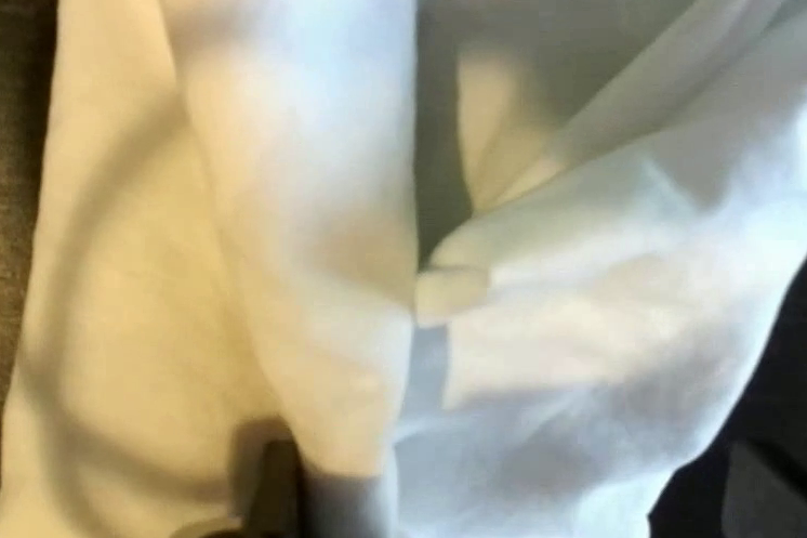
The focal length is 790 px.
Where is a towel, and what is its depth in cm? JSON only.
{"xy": [312, 193], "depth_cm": 13.7}
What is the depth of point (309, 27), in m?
0.13
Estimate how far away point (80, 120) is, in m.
0.16
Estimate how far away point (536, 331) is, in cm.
15.5
